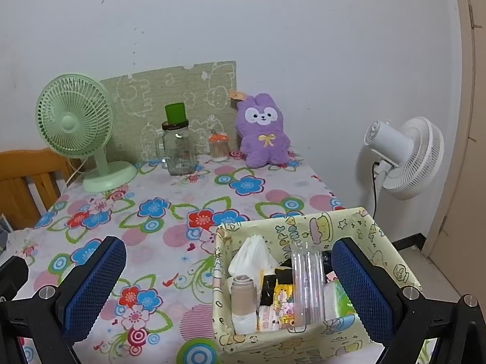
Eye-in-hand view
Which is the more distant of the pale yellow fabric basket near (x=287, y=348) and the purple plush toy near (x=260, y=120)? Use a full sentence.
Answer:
Looking at the pale yellow fabric basket near (x=287, y=348) and the purple plush toy near (x=260, y=120), the one further back is the purple plush toy.
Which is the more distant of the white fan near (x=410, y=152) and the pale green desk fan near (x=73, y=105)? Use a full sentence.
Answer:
Looking at the white fan near (x=410, y=152) and the pale green desk fan near (x=73, y=105), the one further back is the white fan.
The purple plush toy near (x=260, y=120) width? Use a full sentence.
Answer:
The purple plush toy near (x=260, y=120) is roughly 0.120 m across.
